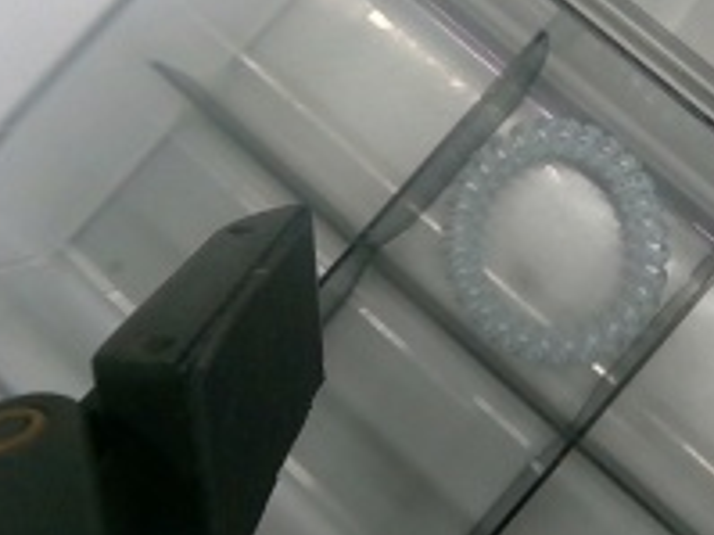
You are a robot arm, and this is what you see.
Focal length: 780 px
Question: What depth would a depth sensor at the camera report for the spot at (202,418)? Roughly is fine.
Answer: 71 mm

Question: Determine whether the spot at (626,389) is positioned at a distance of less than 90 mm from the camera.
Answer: No

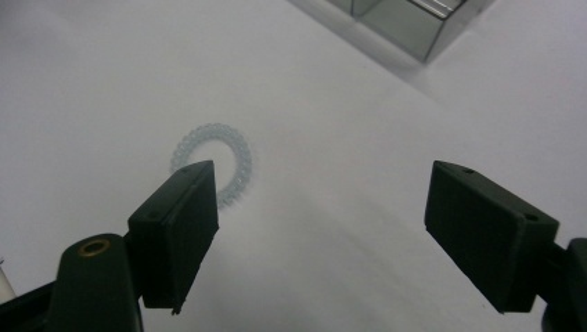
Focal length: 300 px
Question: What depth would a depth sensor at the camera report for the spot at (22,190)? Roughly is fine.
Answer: 191 mm

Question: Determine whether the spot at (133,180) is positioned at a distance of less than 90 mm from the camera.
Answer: No

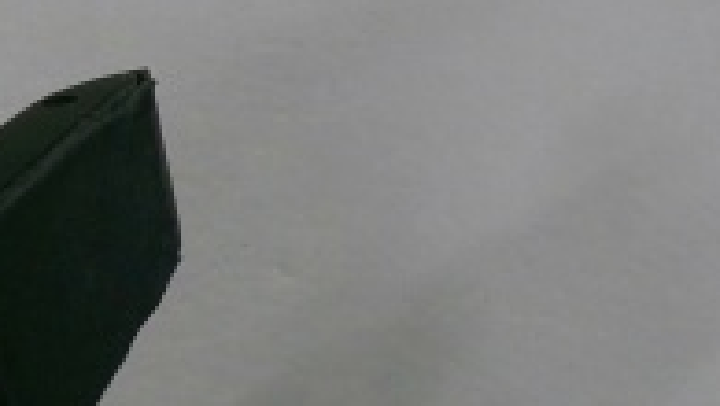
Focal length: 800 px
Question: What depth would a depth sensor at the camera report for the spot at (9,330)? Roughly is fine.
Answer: 72 mm

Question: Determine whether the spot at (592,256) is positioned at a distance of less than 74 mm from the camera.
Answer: No

